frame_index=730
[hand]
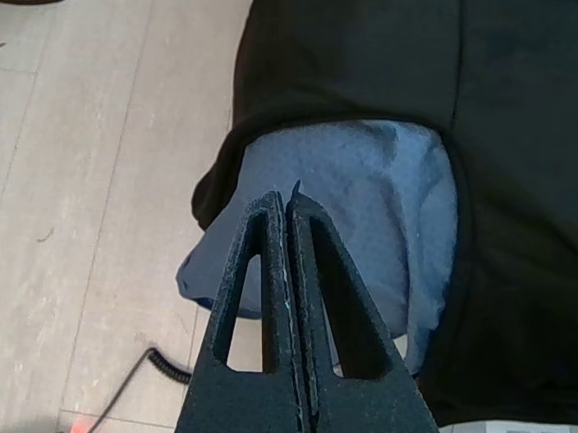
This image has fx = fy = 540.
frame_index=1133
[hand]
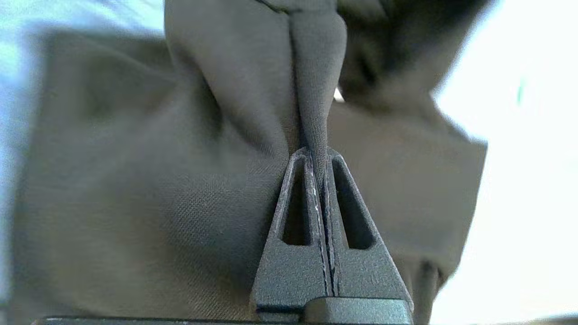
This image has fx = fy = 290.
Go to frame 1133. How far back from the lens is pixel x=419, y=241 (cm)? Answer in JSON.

{"estimate_cm": 36.3}

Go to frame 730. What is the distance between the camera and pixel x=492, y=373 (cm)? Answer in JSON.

{"estimate_cm": 45.8}

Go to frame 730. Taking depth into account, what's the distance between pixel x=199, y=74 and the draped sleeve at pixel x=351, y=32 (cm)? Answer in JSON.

{"estimate_cm": 72.5}

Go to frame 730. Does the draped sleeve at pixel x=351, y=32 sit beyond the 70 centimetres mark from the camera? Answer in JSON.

{"estimate": false}

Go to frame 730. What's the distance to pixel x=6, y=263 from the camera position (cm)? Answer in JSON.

{"estimate_cm": 96.7}

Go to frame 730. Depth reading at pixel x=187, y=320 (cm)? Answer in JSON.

{"estimate_cm": 94.8}

